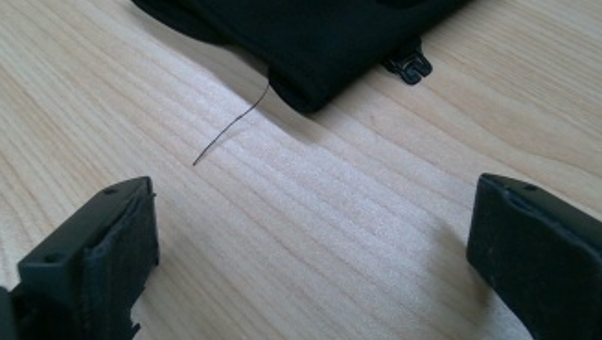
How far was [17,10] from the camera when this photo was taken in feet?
0.461

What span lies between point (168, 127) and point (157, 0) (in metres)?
0.051

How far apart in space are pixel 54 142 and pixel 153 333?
2.56 inches

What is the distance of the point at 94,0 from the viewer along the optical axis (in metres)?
0.144

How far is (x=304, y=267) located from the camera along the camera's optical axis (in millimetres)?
102

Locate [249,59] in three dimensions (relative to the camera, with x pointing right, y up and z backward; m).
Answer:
(-0.017, 0.037, -0.133)

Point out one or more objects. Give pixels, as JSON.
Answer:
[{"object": "thin loose thread", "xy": [229, 125]}]

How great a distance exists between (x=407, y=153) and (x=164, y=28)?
94mm

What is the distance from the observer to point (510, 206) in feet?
0.245

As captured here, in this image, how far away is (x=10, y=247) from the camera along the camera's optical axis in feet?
0.327

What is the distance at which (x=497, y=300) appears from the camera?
10.0cm

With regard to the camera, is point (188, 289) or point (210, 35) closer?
point (188, 289)

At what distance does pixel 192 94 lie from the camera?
12.6cm

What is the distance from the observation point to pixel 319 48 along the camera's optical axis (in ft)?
0.391

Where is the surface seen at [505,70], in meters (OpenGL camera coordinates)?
(0.068, 0.033, -0.136)

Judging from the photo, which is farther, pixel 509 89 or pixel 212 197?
pixel 509 89

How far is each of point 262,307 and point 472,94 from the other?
9.3 cm
